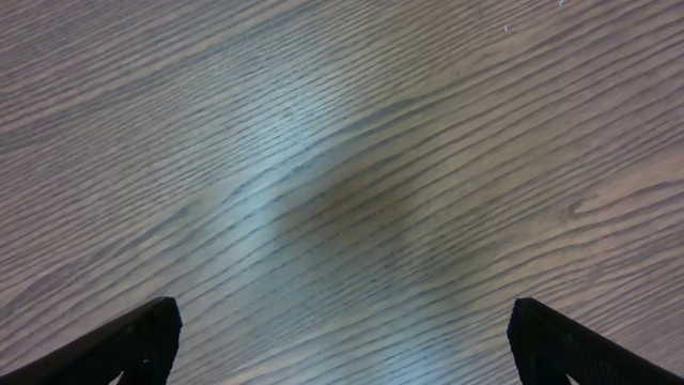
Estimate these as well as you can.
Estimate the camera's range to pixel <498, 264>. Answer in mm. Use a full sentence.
In this image, the depth of pixel <498, 264> is roughly 251mm.
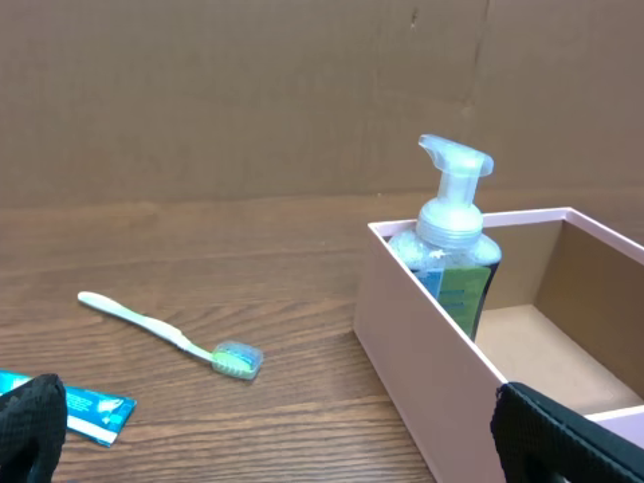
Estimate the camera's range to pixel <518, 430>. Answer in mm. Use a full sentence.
In this image, the depth of pixel <518, 430> is roughly 90mm.
